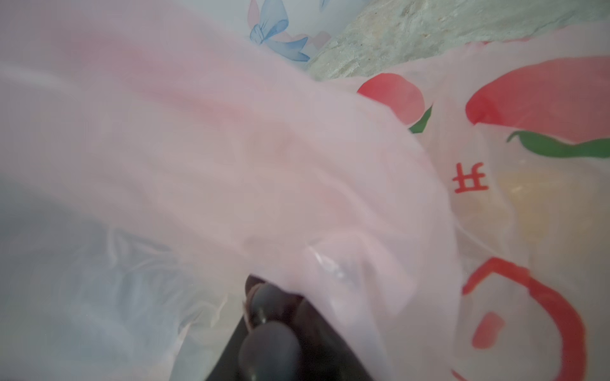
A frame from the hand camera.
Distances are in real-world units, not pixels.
Point (264, 363) is how far from point (237, 24)? A rough figure will do.
0.49 m
Is point (313, 70) or point (315, 344) the nearer one?
point (315, 344)
Could you work out the distance between point (315, 344) and point (313, 70)? A rough figure will do.
0.44 m
i need the depth for point (220, 364)
A rough figure will do.
0.06 m
Point (301, 31) vs point (526, 16), which is nearer the lens?
point (526, 16)
Point (264, 363) or point (237, 24): which one is farther away from the camera?
point (237, 24)
What is the direct line distance between point (301, 31) and point (220, 364)? A rough figure will do.
0.54 m
